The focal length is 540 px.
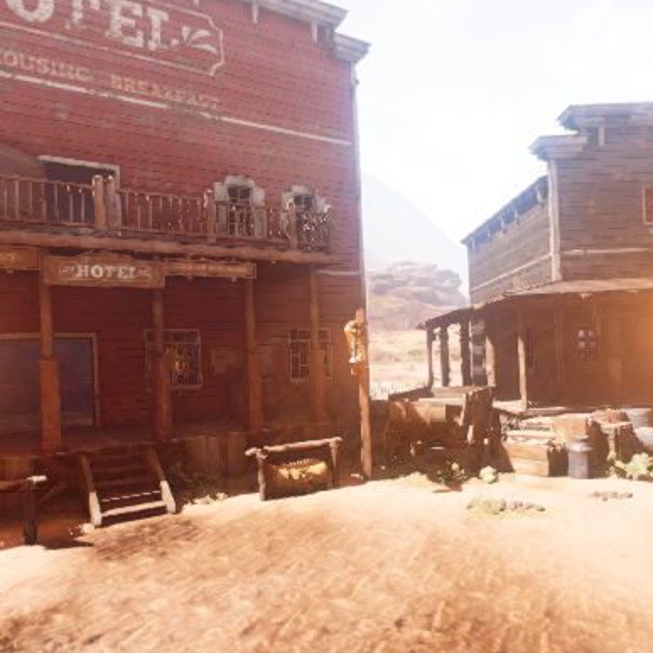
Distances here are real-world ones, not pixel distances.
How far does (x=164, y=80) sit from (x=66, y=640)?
519 inches

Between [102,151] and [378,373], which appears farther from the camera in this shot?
[378,373]

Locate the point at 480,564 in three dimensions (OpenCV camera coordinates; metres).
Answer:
(1.78, 2.77, 6.11)

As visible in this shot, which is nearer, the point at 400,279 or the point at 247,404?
the point at 247,404

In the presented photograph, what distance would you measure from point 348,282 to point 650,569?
1187 centimetres

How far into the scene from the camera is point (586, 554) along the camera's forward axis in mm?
6270

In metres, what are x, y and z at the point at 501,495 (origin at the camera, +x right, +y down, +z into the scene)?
(2.98, 2.89, 9.05)

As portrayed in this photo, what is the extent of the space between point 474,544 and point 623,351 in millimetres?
15111

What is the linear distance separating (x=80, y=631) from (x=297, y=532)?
10.7ft

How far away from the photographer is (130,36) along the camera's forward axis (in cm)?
1377

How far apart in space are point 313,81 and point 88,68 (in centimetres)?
631

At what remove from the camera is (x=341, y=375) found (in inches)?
639

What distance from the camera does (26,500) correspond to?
754cm

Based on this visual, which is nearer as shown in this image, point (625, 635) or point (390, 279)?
point (625, 635)

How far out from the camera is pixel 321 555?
21.6 feet

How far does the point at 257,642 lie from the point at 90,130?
40.4 ft

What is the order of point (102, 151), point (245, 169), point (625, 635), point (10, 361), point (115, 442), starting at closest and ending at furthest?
point (625, 635) < point (115, 442) < point (102, 151) < point (245, 169) < point (10, 361)

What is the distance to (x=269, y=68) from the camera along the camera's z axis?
15.7m

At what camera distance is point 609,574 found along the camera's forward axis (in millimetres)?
5677

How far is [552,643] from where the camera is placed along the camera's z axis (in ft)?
14.3

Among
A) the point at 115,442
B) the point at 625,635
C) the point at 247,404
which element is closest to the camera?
the point at 625,635

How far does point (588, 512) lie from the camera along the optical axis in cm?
786

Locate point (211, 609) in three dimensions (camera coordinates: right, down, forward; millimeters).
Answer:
(-1147, 2836, 5215)
